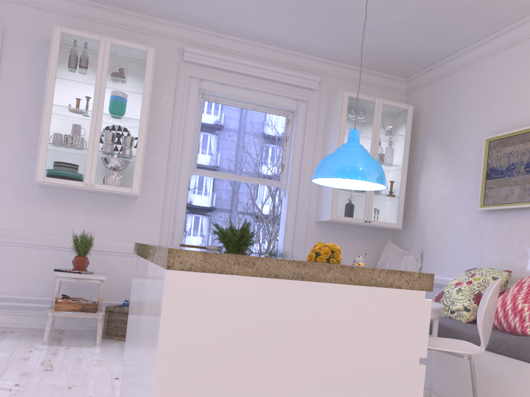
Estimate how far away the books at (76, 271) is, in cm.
458.4
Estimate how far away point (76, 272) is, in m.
4.58
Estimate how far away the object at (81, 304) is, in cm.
438.1
